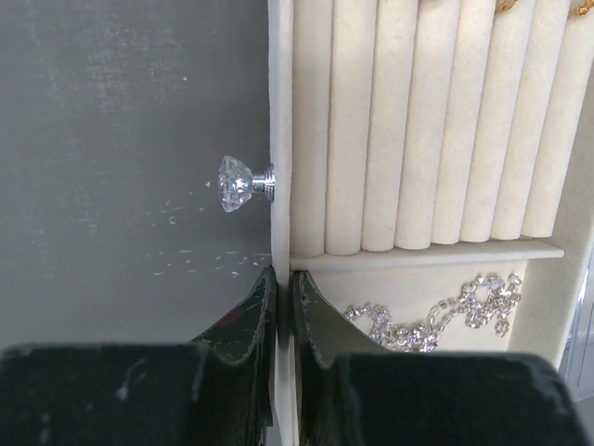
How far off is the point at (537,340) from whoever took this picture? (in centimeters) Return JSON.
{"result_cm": 20.6}
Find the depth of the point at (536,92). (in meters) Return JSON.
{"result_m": 0.172}
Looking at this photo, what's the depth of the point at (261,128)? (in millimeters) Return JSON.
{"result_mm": 200}
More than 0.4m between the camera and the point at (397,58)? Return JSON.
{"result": false}
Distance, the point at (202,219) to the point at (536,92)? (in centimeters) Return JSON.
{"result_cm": 18.2}
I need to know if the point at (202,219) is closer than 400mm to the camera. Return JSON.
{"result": true}
